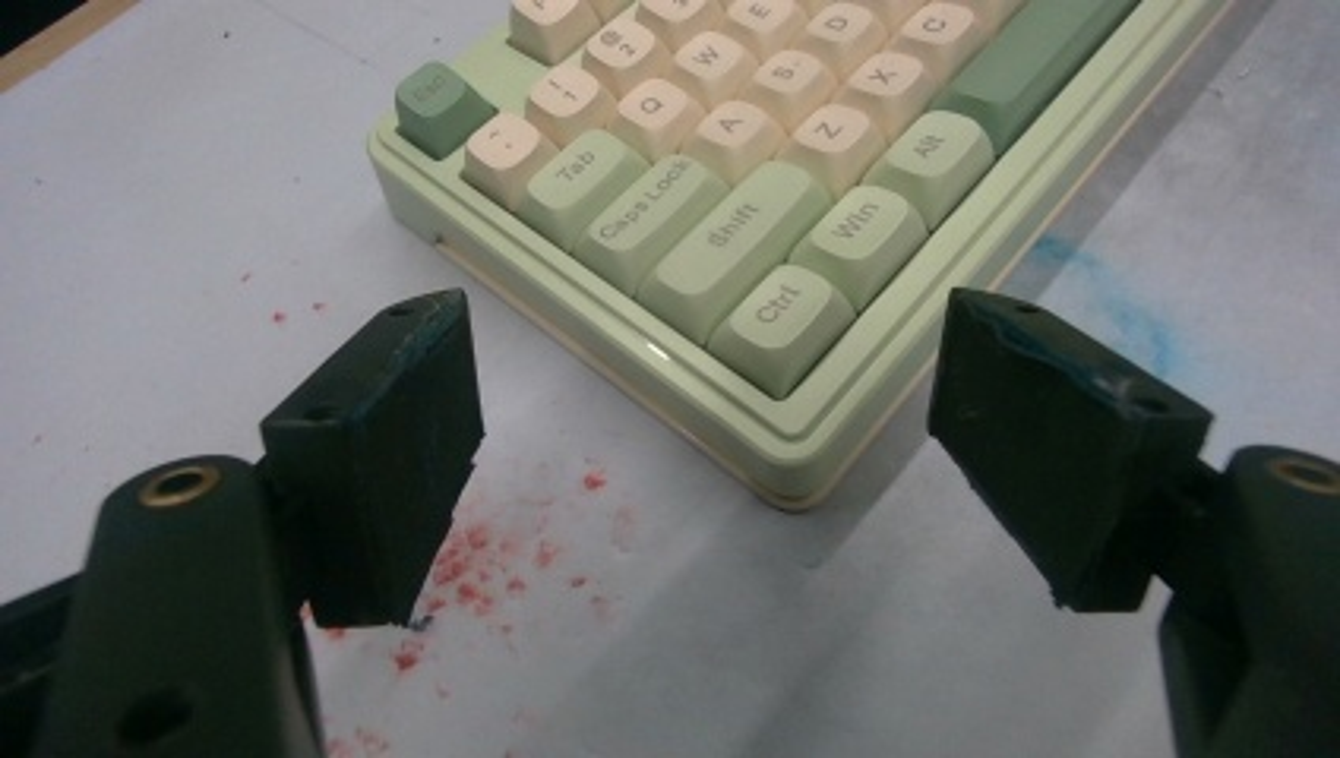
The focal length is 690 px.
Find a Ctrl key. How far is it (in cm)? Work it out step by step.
Pixel: (794, 317)
Endpoints: (743, 375), (823, 281)
Size in pixels = sqrt((823 - 743)**2 + (375 - 281)**2) = 123 px
Physical size ~ 2.2 cm
Depth = focal length * physical size / size in pixels = 690 * 2.2 / 123 = 12.3 cm
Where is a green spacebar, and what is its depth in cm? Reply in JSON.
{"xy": [1016, 74], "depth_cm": 13.9}
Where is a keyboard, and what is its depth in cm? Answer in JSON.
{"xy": [722, 178], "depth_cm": 14.4}
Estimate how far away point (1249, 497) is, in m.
0.07
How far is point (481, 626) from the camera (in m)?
0.14
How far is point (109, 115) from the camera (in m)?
0.27
